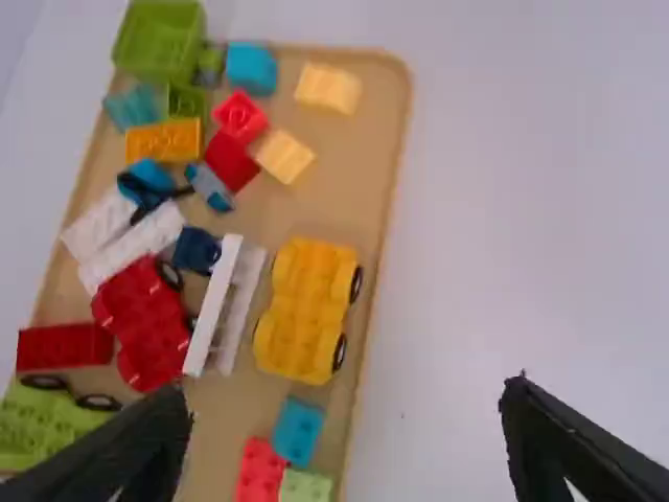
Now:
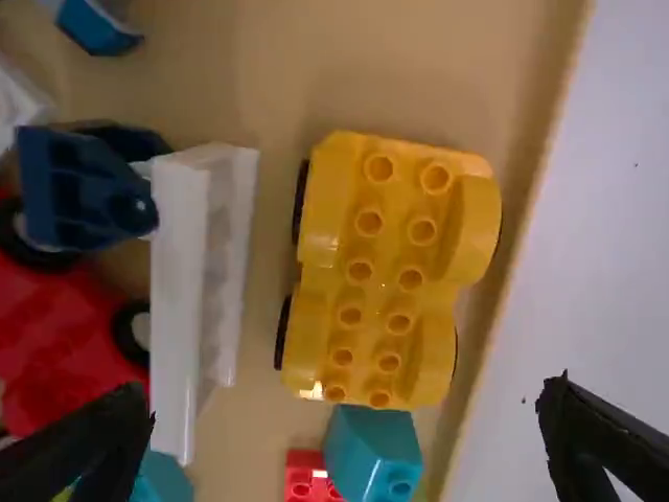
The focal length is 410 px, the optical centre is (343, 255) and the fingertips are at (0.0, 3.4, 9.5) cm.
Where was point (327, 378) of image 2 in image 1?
[277, 353]
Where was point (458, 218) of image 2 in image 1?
[337, 270]
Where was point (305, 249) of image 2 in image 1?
[274, 281]
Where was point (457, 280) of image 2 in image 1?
[338, 304]
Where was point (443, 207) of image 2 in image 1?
[333, 267]
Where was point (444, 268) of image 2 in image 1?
[330, 295]
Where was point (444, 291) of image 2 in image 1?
[333, 309]
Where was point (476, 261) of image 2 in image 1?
[342, 291]
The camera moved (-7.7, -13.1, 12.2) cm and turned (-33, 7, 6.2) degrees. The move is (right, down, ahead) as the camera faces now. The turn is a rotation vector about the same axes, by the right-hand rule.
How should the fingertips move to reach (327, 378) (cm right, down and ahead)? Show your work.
Match in image 1: (277, 353)
Lens distortion: small
With the camera's turn undone = (277, 353) rotated by (33, -7, -6.2) degrees = (219, 119)
Shift in y = 119 - 378 = -259 px
Pixels from centre = 119 - 255 = -136 px
Depth = (focal length * move down - pixels from centre * move ahead) / shift = (410 * (-13.1) - (-136) * 12.2) / (-259) = (-5371 - (-1659.2)) / (-259) = -3711.8 / (-259) = 14.3 cm
Right of the camera = (x - centre x) * depth / focal length = (327 - 343) * 14.3 / 410 = -0.6 cm
Down from the camera = (y - centre y) * depth / focal length = (378 - 255) * 14.3 / 410 = 4.3 cm
Offset = (right, down, depth) - fingertips = (-0.6, 4.3, 14.3) - (0.0, 3.4, 9.5) = (-0.6, 0.9, 4.8) cm
Would the fingertips close on that exact spot? no
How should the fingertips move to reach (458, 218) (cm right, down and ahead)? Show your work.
Match in image 1: (337, 270)
Lens distortion: small
With the camera's turn undone = (337, 270) rotated by (33, -7, -6.2) degrees = (267, 12)
Shift in y = 12 - 218 = -206 px
Pixels from centre = 12 - 255 = -243 px
Depth = (focal length * move down - pixels from centre * move ahead) / shift = (410 * (-13.1) - (-243) * 12.2) / (-206) = (-5371 - (-2964.6)) / (-206) = -2406.4 / (-206) = 11.7 cm
Right of the camera = (x - centre x) * depth / focal length = (458 - 343) * 11.7 / 410 = 3.3 cm
Down from the camera = (y - centre y) * depth / focal length = (218 - 255) * 11.7 / 410 = -1.1 cm
Offset = (right, down, depth) - fingertips = (3.3, -1.1, 11.7) - (0.0, 3.4, 9.5) = (3.3, -4.5, 2.2) cm
Would the fingertips close on that exact spot? no
